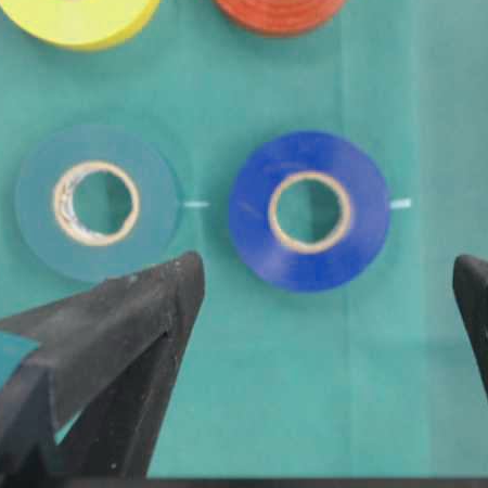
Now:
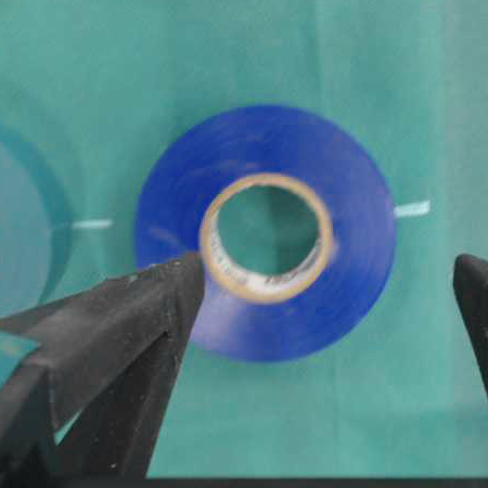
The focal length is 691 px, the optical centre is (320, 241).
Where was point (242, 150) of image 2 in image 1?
[297, 156]
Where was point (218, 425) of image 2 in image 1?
[268, 343]
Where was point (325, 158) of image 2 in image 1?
[347, 163]
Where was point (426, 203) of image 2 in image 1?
[408, 200]
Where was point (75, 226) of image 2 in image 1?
[185, 205]
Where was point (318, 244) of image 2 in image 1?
[341, 218]
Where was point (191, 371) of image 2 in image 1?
[252, 305]
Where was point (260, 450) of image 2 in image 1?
[295, 362]
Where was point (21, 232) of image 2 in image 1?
[158, 203]
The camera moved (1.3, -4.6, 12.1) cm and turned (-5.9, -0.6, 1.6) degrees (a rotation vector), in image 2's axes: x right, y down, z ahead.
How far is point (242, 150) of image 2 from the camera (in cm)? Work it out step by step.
Same point in image 1: (297, 156)
Lens distortion: small
Without the rotation = (297, 156) rotated by (5.9, 0.6, -1.6) degrees = (300, 83)
Shift in y = 83 - 150 = -67 px
Pixels from centre = 83 - 241 = -158 px
Depth = (focal length × move down - pixels from centre × move ahead) / shift = (691 × (-4.6) - (-158) × 12.1) / (-67) = (-3178.6 - (-1911.8)) / (-67) = -1266.8 / (-67) = 18.9 cm
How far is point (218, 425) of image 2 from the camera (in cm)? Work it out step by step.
Same point in image 1: (268, 343)
Lens distortion: small
Without the rotation = (268, 343) rotated by (5.9, 0.6, -1.6) degrees = (278, 272)
Shift in y = 272 - 425 = -153 px
Pixels from centre = 272 - 241 = 31 px
Depth = (focal length × move down - pixels from centre × move ahead) / shift = (691 × (-4.6) - 31 × 12.1) / (-153) = (-3178.6 - 375.1) / (-153) = -3553.7 / (-153) = 23.2 cm
